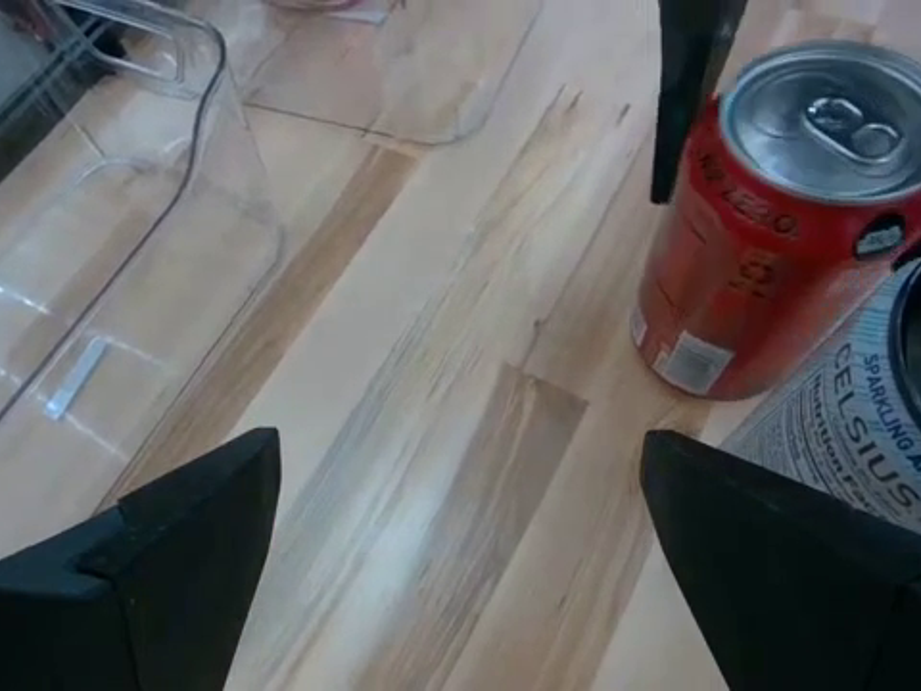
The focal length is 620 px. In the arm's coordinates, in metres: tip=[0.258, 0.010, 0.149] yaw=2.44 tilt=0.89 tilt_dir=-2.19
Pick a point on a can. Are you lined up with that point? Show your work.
Can: pixel (824, 146)
Spot straight below the gripper: (473, 601)
Error right in the image ≈ 0.094 m
Error up in the image ≈ 0.084 m
Image right, in the arm's axes = (cos(yaw), sin(yaw)) = (cos(2.44), sin(2.44)) = (-0.764, 0.645)
Image up, in the arm's axes = (-sin(yaw), cos(yaw)) = (-0.645, -0.764)
Move = error right × image right + error up × image up = 0.094 × (-0.764, 0.645) + 0.084 × (-0.645, -0.764) = (-0.126, -0.004) m
Target = tip + move = (0.258, 0.010) + (-0.126, -0.004) = (0.132, 0.006) m
Length of the move = √((-0.126)² + (-0.004)²) = 0.126 m
Lined up (within 0.02 m)? 0.126 ≥ 0.02, so no
